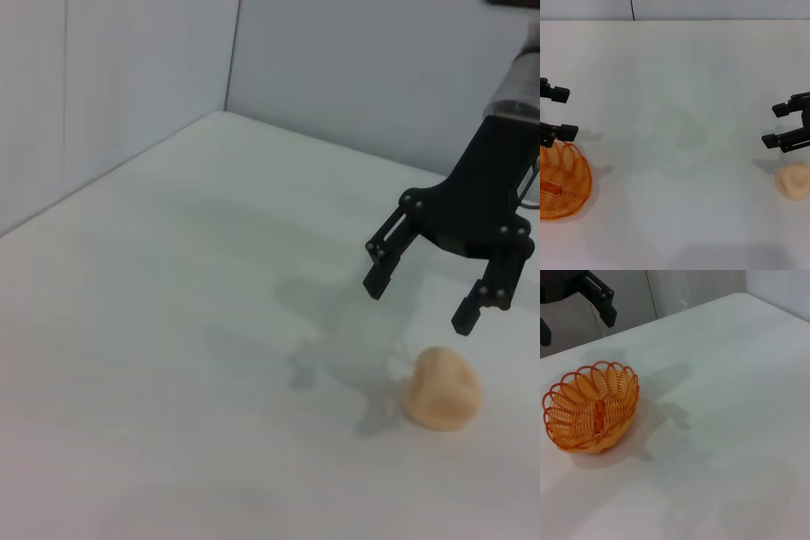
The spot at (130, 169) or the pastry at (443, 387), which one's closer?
the pastry at (443, 387)

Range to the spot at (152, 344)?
53 cm

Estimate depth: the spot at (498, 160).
46 cm

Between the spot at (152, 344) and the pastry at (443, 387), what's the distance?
22 cm

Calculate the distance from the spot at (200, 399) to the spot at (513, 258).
23 cm

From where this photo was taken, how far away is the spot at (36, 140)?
60 cm

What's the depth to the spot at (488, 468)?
48 cm

